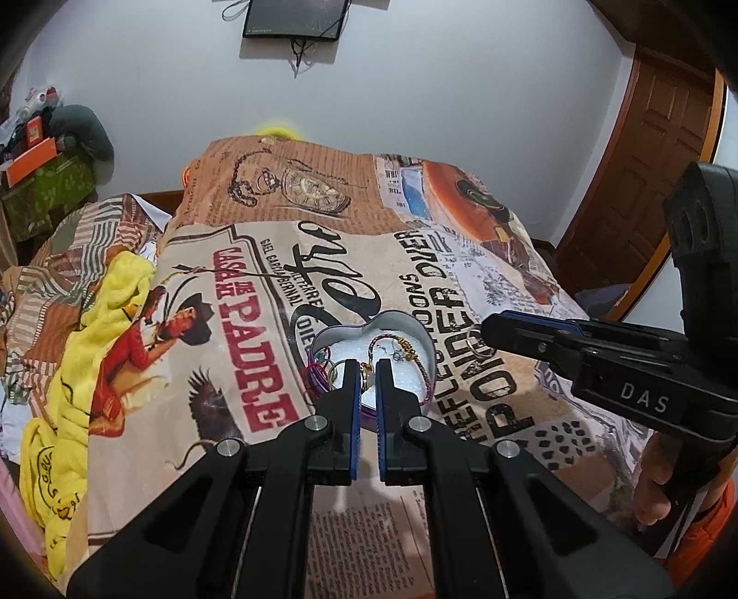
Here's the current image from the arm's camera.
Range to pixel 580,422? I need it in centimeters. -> 18.9cm.
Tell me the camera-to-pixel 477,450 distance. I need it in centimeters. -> Looks like 6.9cm.
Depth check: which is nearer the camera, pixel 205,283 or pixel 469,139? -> Pixel 205,283, by the look of it.
